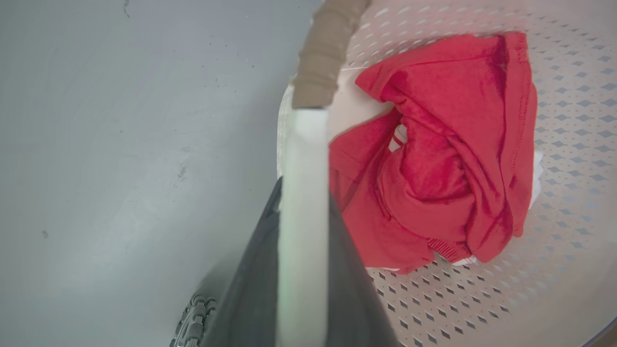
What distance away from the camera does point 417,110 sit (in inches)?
7.51

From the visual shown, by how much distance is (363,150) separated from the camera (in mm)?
227

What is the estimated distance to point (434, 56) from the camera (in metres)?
0.188

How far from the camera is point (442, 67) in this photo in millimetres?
188

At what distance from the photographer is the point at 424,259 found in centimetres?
22.6

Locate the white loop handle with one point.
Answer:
(304, 144)

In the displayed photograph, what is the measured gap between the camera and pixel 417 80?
18.8 centimetres
